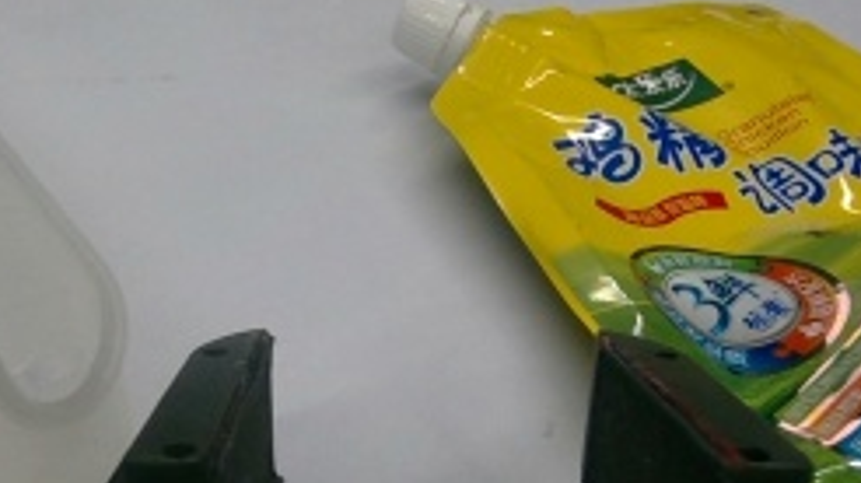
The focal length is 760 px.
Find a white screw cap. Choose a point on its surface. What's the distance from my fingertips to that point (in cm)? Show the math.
Where the fingertips would meet: pixel (425, 400), depth ~ 11.4 cm
White screw cap: pixel (439, 22), depth ~ 20.0 cm
Forward = object depth - fingertip depth = 20.0 - 11.4 = 8.6 cm
Right of the fingertips ~ 1.1 cm
Down from the fingertips ~ -9.4 cm
Distance = sqrt(forward**2 + right**2 + down**2) = sqrt(8.6**2 + 1.1**2 + (-9.4)**2) = 12.8 cm
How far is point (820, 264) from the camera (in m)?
0.15
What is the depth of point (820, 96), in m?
0.21
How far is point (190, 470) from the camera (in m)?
0.07
